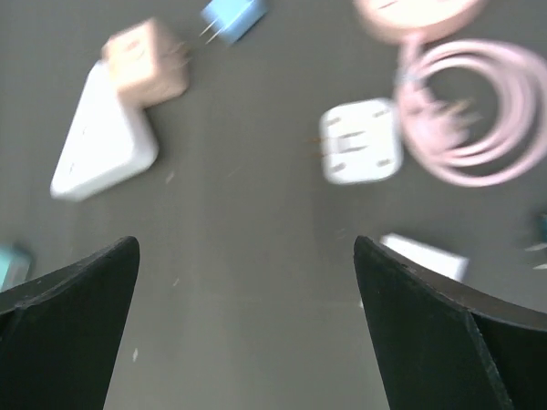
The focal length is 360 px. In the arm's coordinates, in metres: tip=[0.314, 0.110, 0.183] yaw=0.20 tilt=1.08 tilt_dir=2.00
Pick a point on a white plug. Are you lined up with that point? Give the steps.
White plug: at (359, 132)
Where the gripper would land if lowered straight down: (325, 248)
Offset right in the image: about 0.035 m
Offset up in the image: about 0.093 m
Image right, in the arm's axes = (cos(yaw), sin(yaw)) = (cos(0.20), sin(0.20)) = (0.980, 0.199)
Image up, in the arm's axes = (-sin(yaw), cos(yaw)) = (-0.199, 0.980)
Move = offset right * image right + offset up * image up = 0.035 * (0.980, 0.199) + 0.093 * (-0.199, 0.980) = (0.016, 0.098) m
New position = tip + move = (0.314, 0.110) + (0.016, 0.098) = (0.330, 0.208) m
Length of the move = sqrt(0.016^2 + 0.098^2) = 0.099 m
Lined up (within 0.02 m)? 0.099 >= 0.02, so no
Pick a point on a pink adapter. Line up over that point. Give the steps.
Pink adapter: at (410, 9)
Where the gripper would land if lowered straight down: (325, 248)
Offset right in the image: about 0.079 m
Offset up in the image: about 0.182 m
Image right, in the arm's axes = (cos(yaw), sin(yaw)) = (cos(0.20), sin(0.20)) = (0.980, 0.199)
Image up, in the arm's axes = (-sin(yaw), cos(yaw)) = (-0.199, 0.980)
Move = offset right * image right + offset up * image up = 0.079 * (0.980, 0.199) + 0.182 * (-0.199, 0.980) = (0.041, 0.194) m
New position = tip + move = (0.314, 0.110) + (0.041, 0.194) = (0.355, 0.304) m
Length of the move = sqrt(0.041^2 + 0.194^2) = 0.198 m
Lined up before the move (within 0.02 m)? 0.198 >= 0.02, so no
